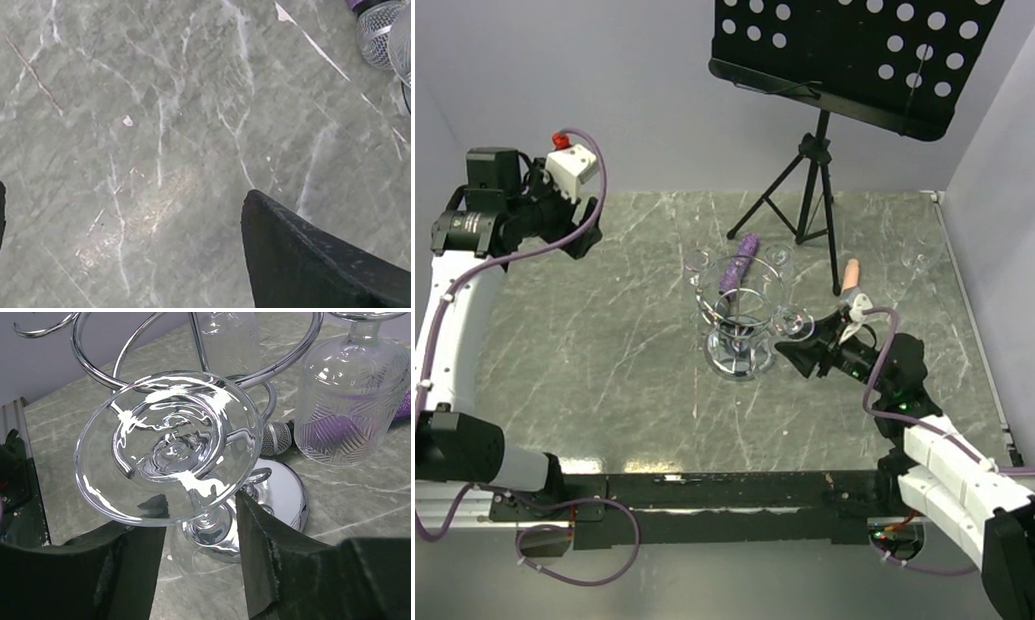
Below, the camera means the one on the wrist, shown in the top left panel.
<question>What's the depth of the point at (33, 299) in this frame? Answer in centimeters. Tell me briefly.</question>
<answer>The camera sees the point at (33, 299) at a depth of 44 cm.</answer>
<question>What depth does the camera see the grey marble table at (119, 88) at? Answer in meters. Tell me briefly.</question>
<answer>The camera sees the grey marble table at (119, 88) at a depth of 0.45 m.</answer>
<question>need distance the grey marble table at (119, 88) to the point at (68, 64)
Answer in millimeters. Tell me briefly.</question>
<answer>The grey marble table at (119, 88) and the point at (68, 64) are 59 mm apart.</answer>
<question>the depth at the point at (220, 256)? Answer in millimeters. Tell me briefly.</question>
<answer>The estimated depth of the point at (220, 256) from the camera is 437 mm.</answer>
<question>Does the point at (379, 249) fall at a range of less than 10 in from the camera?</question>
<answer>Nope.</answer>
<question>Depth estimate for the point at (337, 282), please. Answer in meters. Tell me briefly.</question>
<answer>In this image, the depth of the point at (337, 282) is roughly 0.08 m.</answer>
